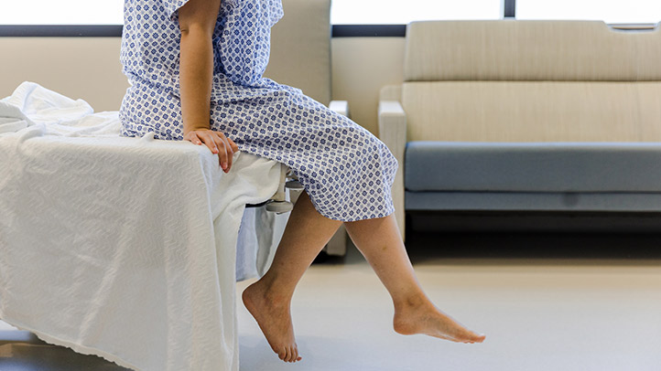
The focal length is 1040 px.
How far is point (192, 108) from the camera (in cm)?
262.3
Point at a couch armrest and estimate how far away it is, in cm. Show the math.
Location: (397, 148)
Edge pixels: (390, 100), (403, 238)
Size in pixels = √((403 − 390)² + (238 − 100)²) = 139 px
True size ≈ 54.0 cm
Distance from the camera = focal length × true size / size in pixels = 1040 × 54.0 / 139 = 404.0 cm
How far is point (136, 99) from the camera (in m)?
2.73
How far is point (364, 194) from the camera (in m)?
2.69
